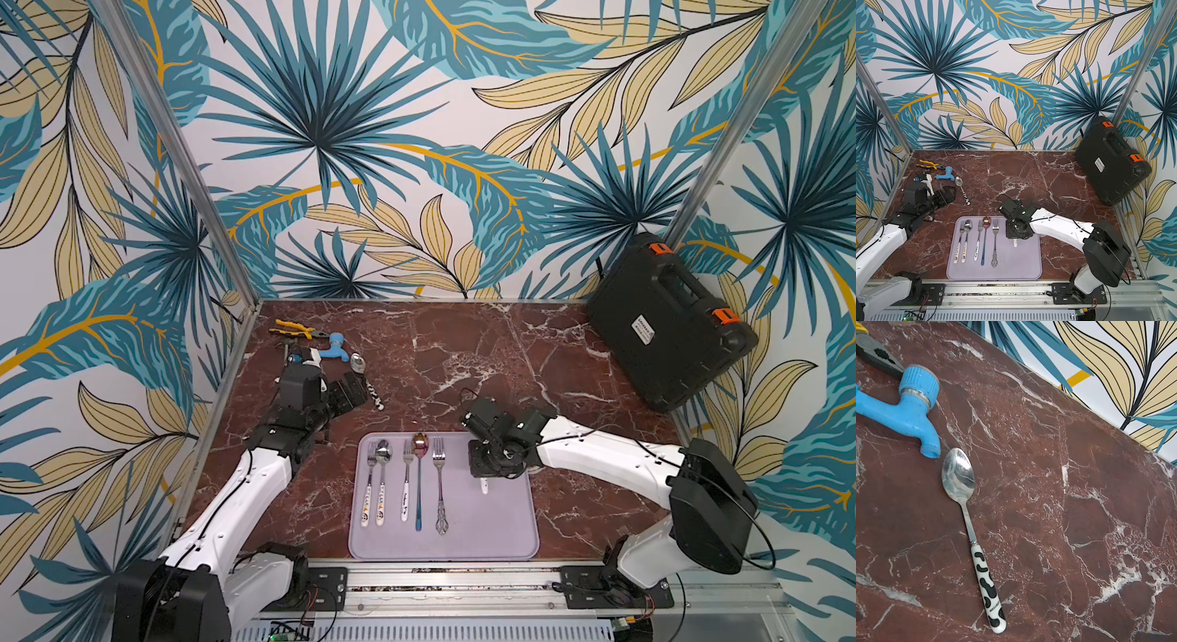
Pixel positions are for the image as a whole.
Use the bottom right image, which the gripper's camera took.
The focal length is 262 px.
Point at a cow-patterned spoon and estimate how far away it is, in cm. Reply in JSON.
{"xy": [967, 511], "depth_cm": 28.2}
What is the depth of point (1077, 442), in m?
0.428
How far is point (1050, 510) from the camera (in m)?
0.348
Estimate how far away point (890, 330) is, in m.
0.314
